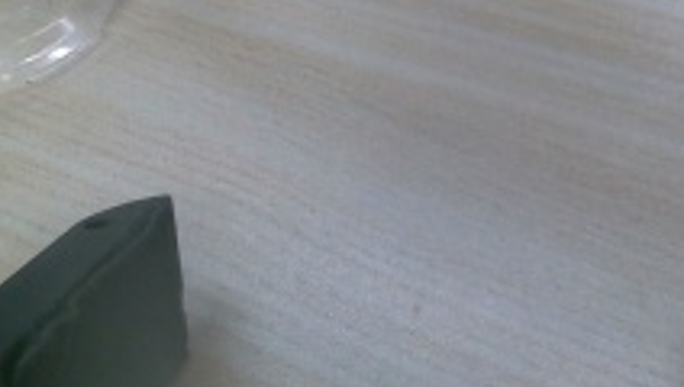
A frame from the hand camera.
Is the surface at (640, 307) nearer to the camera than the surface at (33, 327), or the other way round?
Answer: The surface at (33, 327)
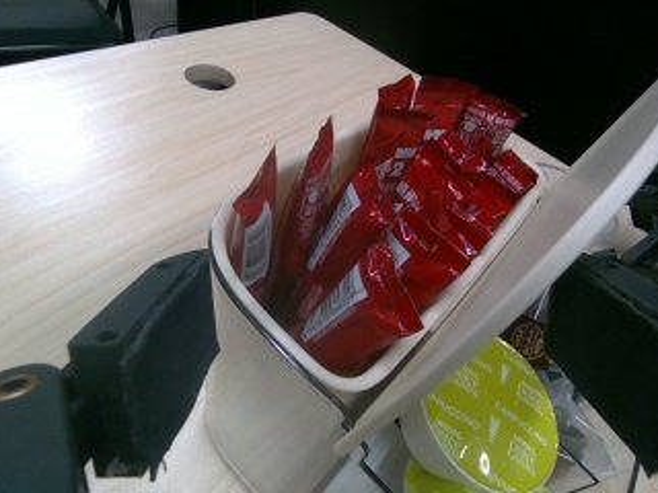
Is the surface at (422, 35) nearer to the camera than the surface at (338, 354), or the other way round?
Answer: The surface at (338, 354)
